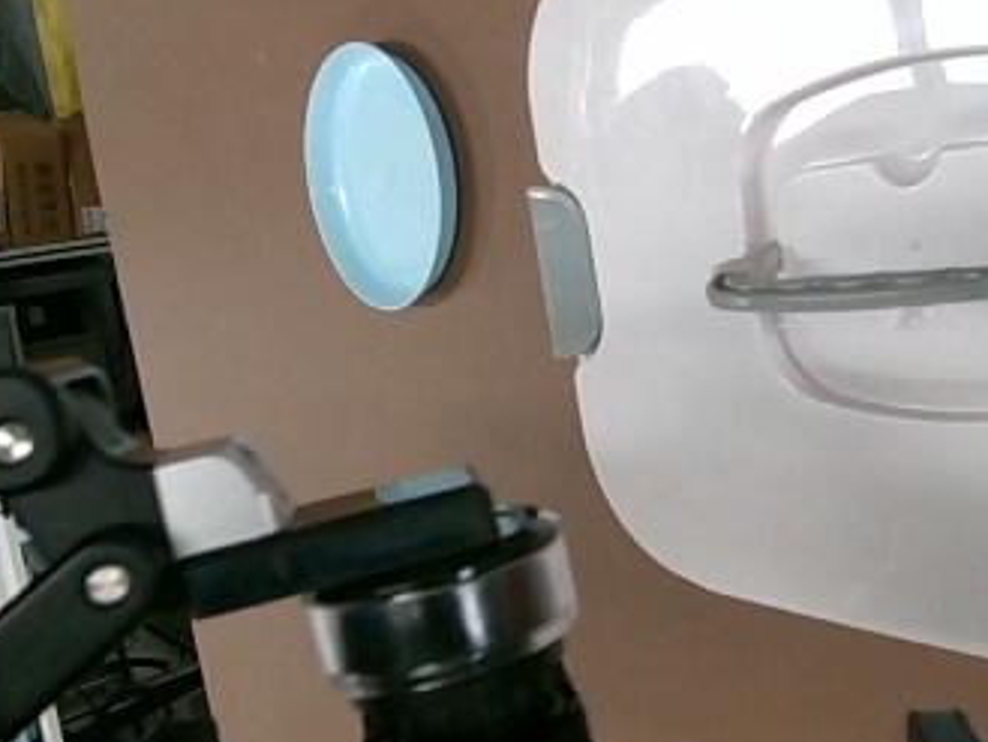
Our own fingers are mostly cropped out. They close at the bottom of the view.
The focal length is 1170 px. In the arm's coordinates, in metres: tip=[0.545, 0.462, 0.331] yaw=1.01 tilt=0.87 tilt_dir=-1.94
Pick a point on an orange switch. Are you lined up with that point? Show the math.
Orange switch: at (472, 740)
Spot straight below the gripper: (564, 734)
Gap right in the picture ≈ 0.001 m
Gap up in the picture ≈ 0.008 m
Picture right, in the arm's axes = (cos(yaw), sin(yaw)) = (cos(1.01), sin(1.01)) = (0.532, 0.847)
Picture up, in the arm's axes = (-sin(yaw), cos(yaw)) = (-0.847, 0.532)
Move = gap right · picture right + gap up · picture up = 0.001 · (0.532, 0.847) + 0.008 · (-0.847, 0.532) = (-0.006, 0.005) m
Goal = tip + move = (0.545, 0.462) + (-0.006, 0.005) = (0.539, 0.467) m
Length of the move = √((-0.006)² + 0.005²) = 0.008 m
Lined up (within 0.02 m)? 0.008 < 0.02, so yes
